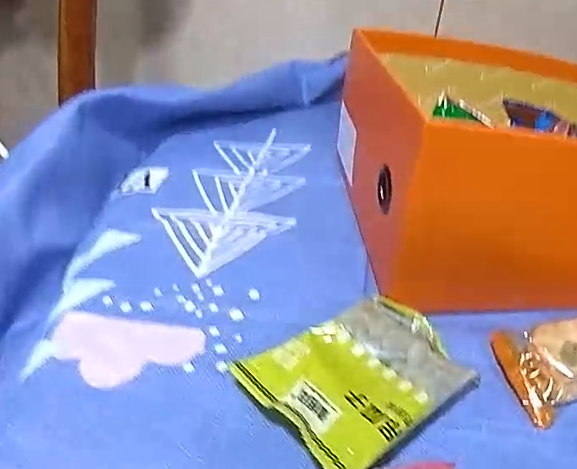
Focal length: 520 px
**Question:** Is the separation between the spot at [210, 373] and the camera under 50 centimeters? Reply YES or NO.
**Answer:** YES

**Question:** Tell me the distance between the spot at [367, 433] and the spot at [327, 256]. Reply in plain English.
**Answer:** roughly 15.3 centimeters

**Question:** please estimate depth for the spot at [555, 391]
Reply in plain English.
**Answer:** Around 22.4 centimeters.

